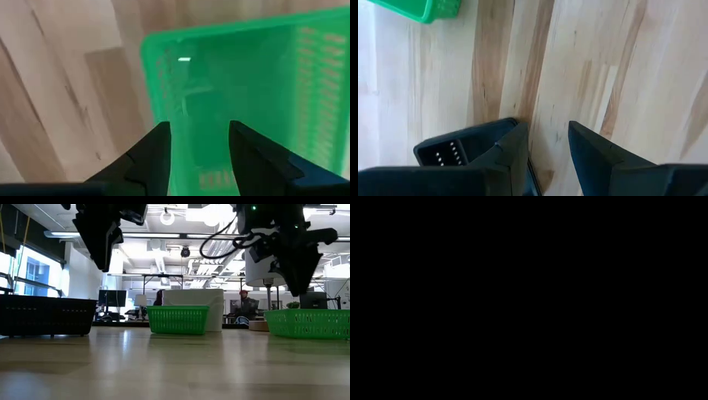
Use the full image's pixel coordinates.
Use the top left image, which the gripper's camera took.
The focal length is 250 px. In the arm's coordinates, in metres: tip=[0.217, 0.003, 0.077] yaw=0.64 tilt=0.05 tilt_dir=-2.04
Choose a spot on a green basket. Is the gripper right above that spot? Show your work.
Green basket: at (258, 104)
Going straight down, the gripper lands at: (197, 71)
Gap right in the picture ≈ 0.052 m
Gap up in the picture ≈ -0.030 m
Picture right, in the arm's axes = (cos(yaw), sin(yaw)) = (cos(0.64), sin(0.64)) = (0.802, 0.597)
Picture up, in the arm's axes = (-sin(yaw), cos(yaw)) = (-0.597, 0.802)
Move = gap right * picture right + gap up * picture up = 0.052 * (0.802, 0.597) + (-0.030) * (-0.597, 0.802) = (0.060, 0.007) m
Target = tip + move = (0.217, 0.003) + (0.060, 0.007) = (0.277, 0.010) m
Distance to move = sqrt(0.060^2 + 0.007^2) = 0.060 m
Lined up (within 0.02 m)? 0.060 >= 0.02, so no
